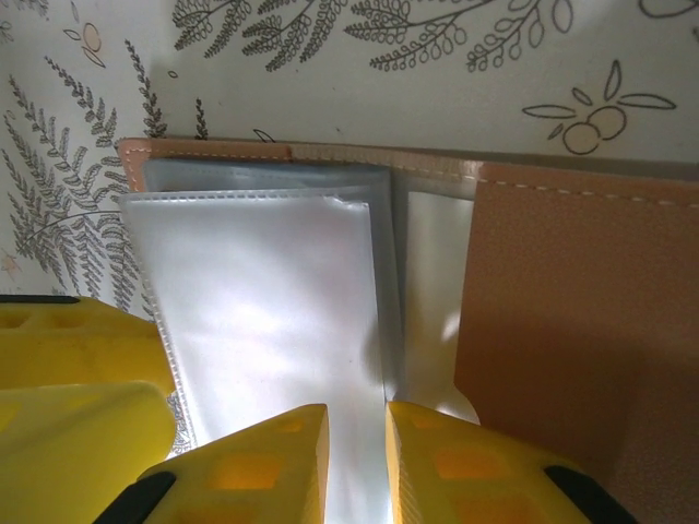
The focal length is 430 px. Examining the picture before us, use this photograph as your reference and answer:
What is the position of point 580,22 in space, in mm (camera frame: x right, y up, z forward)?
(33, 35, 61)

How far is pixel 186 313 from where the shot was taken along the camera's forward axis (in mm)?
108

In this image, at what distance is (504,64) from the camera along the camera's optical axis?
0.223ft

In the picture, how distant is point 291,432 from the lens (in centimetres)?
7.6

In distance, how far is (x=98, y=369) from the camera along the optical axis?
0.350ft

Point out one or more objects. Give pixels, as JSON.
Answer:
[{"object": "clear sleeve", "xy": [273, 328]}]

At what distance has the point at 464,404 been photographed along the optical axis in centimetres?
8.8

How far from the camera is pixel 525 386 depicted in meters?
0.074

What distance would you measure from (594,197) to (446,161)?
0.083ft

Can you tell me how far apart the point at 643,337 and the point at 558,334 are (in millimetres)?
12

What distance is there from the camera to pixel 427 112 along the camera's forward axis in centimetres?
7.7

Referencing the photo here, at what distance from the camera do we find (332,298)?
0.089 m

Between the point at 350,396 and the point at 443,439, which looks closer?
the point at 443,439

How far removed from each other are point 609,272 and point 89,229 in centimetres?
16.7

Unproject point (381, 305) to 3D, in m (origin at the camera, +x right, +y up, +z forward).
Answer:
(0.006, -0.009, 0.087)

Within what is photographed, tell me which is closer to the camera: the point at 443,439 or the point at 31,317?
the point at 443,439

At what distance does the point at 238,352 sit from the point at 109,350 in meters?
0.032
